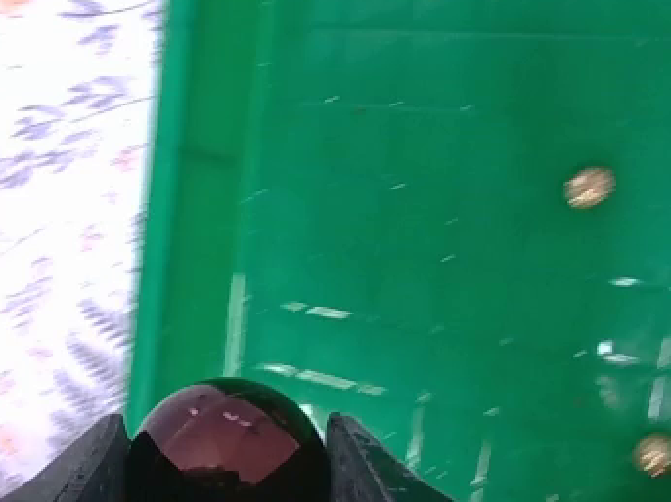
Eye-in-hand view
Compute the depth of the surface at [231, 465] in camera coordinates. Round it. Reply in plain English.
The surface at [231, 465] lies at roughly 0.12 m from the camera.

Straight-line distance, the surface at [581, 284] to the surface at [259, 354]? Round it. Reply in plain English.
The direct distance between the surface at [581, 284] and the surface at [259, 354] works out to 0.13 m.

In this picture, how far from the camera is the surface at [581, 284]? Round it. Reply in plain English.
The range from the camera to the surface at [581, 284] is 0.28 m.

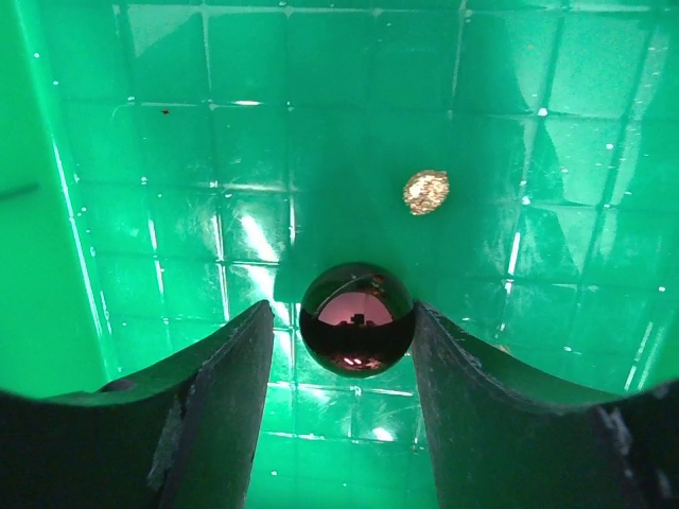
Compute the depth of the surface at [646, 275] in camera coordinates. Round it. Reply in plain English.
The surface at [646, 275] lies at roughly 0.14 m from the camera.

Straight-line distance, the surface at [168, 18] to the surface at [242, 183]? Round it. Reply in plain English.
The direct distance between the surface at [168, 18] and the surface at [242, 183] works out to 0.05 m.

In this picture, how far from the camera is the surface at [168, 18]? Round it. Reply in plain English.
The range from the camera to the surface at [168, 18] is 0.12 m.

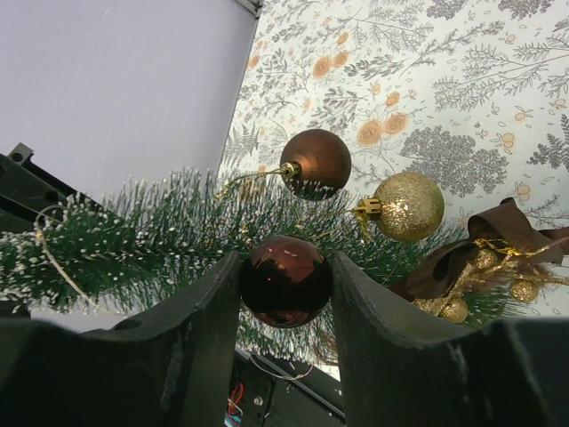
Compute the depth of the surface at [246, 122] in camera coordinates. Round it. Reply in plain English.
The surface at [246, 122] lies at roughly 0.73 m from the camera.

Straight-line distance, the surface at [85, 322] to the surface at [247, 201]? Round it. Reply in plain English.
The direct distance between the surface at [85, 322] and the surface at [247, 201] works out to 0.68 m.

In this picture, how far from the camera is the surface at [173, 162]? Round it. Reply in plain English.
The range from the camera to the surface at [173, 162] is 0.78 m.

